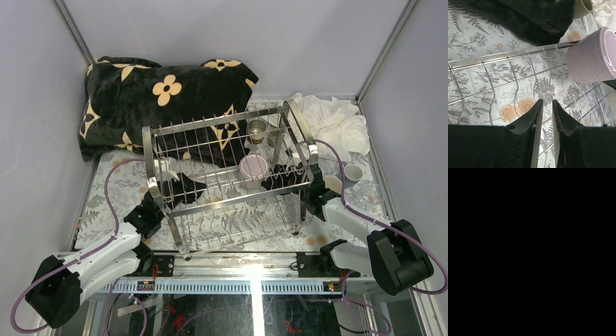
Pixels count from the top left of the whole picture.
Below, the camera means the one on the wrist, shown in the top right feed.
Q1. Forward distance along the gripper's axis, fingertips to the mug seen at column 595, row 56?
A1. 0.106 m

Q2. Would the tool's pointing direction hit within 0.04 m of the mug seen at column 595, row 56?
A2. no

